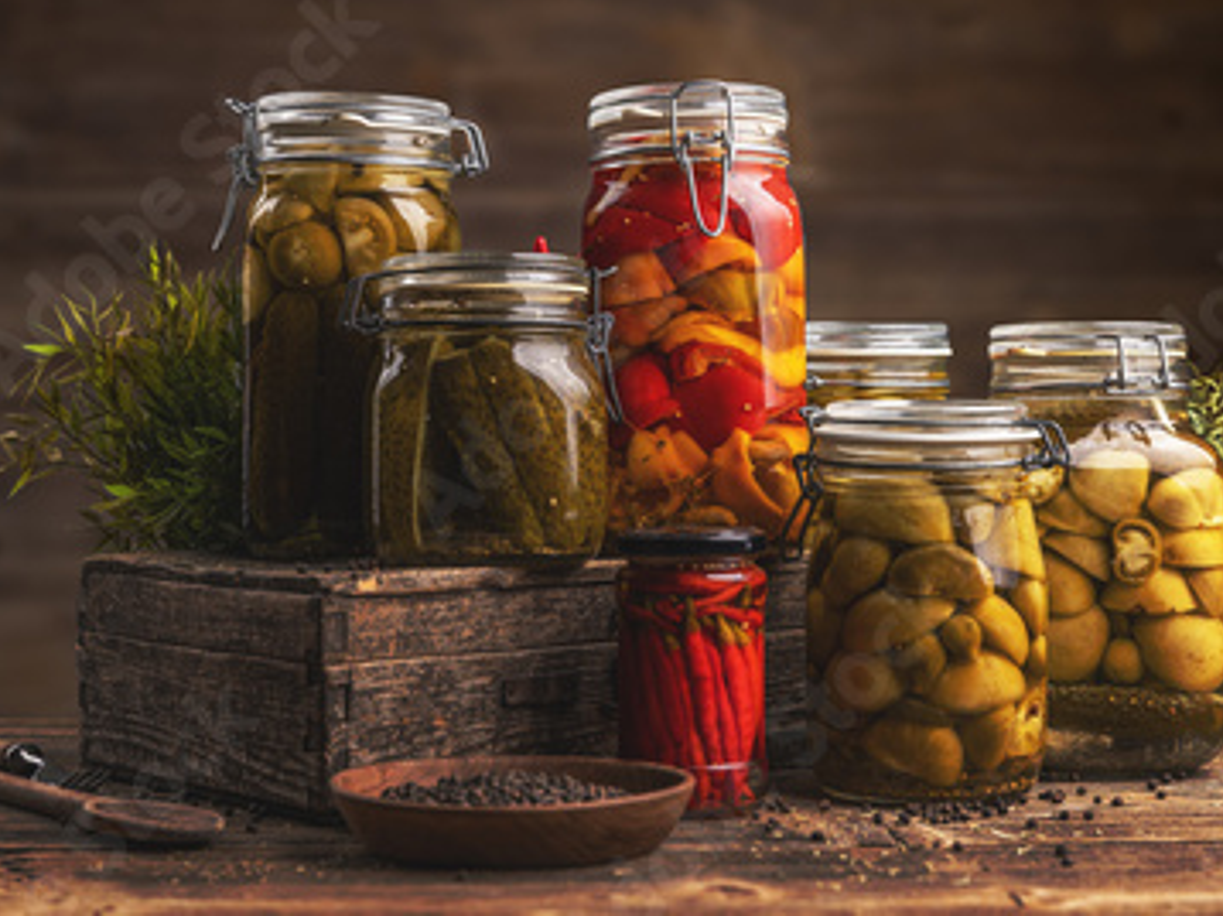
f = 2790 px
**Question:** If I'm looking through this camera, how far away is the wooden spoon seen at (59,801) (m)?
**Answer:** Around 1.22m.

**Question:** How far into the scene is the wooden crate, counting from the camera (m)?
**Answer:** About 1.21m.

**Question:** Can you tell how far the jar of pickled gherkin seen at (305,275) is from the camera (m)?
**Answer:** 1.29m.

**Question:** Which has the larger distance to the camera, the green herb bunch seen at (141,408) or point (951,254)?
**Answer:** Point (951,254) is deeper.

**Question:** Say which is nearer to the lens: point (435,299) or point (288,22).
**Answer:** The nearer one is point (435,299).

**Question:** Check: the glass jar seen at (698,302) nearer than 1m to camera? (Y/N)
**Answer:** N

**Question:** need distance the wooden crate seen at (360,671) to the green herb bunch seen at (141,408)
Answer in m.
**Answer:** ~0.27m

